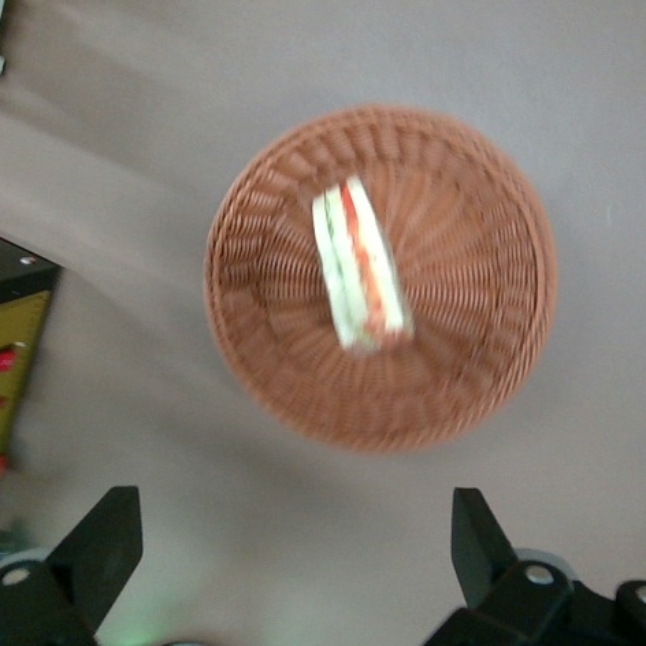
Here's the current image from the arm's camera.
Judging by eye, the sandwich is 398 mm from the camera.
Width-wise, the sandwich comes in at 53 mm.
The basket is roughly 290 mm across.
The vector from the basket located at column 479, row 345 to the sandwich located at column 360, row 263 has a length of 156 mm.
